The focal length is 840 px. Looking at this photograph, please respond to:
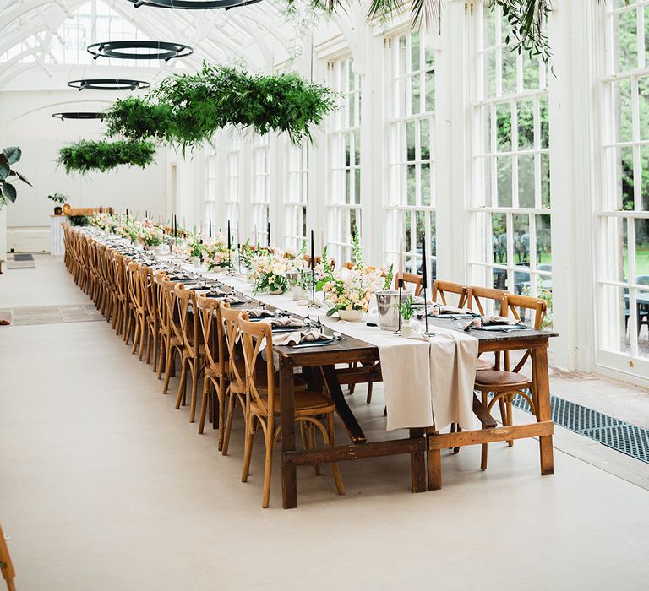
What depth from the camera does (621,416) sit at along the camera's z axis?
5230 millimetres

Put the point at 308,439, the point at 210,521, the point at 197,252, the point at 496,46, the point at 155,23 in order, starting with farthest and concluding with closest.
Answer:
the point at 155,23
the point at 197,252
the point at 496,46
the point at 308,439
the point at 210,521

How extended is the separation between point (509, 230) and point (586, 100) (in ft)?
4.85

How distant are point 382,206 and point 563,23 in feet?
12.2

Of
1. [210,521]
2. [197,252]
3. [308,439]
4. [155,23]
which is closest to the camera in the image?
[210,521]

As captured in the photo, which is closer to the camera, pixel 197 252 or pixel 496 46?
pixel 496 46

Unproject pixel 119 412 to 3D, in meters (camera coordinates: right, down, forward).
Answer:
(-1.38, 0.79, 5.65)

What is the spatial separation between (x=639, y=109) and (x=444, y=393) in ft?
10.3

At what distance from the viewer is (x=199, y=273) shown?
8.08 metres

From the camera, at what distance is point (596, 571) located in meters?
3.06

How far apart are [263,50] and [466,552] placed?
12180 millimetres

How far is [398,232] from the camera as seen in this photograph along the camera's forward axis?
968 centimetres

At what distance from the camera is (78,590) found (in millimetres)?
2980

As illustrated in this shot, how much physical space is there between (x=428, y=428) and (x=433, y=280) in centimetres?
487

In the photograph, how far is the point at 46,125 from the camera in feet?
77.1

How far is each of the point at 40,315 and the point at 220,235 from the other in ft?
10.4

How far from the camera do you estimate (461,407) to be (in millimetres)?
3994

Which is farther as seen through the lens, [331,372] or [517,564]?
[331,372]

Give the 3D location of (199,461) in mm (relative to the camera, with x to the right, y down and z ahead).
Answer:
(-677, 902, 4547)

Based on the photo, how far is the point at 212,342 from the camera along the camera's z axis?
5438mm

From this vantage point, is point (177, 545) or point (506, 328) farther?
point (506, 328)

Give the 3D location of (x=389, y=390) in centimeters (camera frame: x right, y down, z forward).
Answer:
(31, 44, 390)

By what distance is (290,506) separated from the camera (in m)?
3.79
